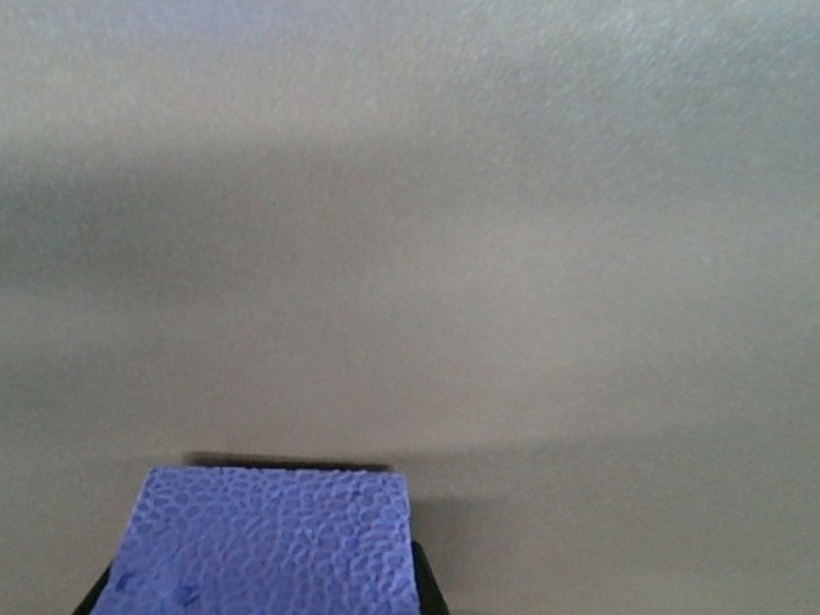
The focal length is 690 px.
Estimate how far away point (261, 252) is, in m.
0.152
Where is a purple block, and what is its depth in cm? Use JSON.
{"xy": [247, 571], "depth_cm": 12.6}
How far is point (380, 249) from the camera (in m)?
0.150
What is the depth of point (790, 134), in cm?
13.6
